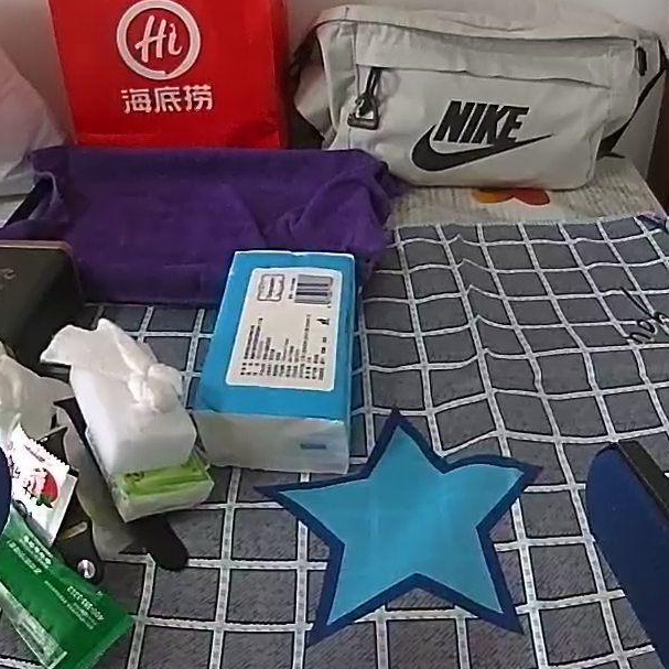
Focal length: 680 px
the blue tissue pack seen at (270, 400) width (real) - 9 cm
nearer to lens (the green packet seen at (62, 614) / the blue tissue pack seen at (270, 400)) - the green packet
